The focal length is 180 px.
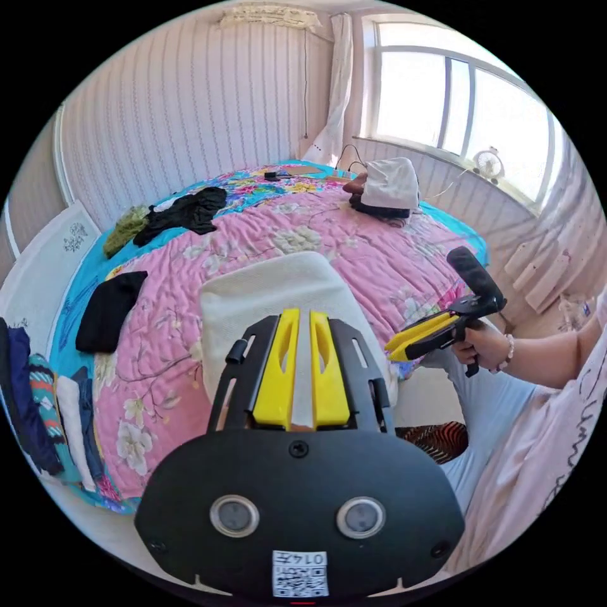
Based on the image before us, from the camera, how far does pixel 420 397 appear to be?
89.2 cm

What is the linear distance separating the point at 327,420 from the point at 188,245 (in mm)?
874

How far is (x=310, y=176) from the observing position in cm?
125.1

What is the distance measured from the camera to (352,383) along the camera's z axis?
0.240 feet

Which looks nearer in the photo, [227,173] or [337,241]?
[337,241]

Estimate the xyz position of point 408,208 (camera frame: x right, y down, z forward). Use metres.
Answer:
(0.476, -0.477, 0.671)

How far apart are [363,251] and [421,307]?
28.2 centimetres

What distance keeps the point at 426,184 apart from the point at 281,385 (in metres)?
2.136

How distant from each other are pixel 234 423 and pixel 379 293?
508 millimetres

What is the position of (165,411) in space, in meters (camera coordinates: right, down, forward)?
(-0.320, 0.229, 0.291)

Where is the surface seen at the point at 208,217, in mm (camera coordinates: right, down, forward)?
(-527, -502, 804)

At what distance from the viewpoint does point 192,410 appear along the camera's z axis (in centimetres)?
30.5

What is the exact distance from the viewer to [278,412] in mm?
62

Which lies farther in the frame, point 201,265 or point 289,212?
point 289,212

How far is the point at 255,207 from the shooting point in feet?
2.824

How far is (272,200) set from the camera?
0.910 m

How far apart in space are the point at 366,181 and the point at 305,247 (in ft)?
1.755

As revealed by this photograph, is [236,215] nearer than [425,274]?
No

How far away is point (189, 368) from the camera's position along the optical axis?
0.356m

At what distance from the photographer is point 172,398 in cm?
31.1

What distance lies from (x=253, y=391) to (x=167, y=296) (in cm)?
61.3

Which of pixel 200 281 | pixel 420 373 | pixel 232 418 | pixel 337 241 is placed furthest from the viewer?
pixel 420 373

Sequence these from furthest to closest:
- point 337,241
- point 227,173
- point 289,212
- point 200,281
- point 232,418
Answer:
point 227,173, point 289,212, point 337,241, point 200,281, point 232,418
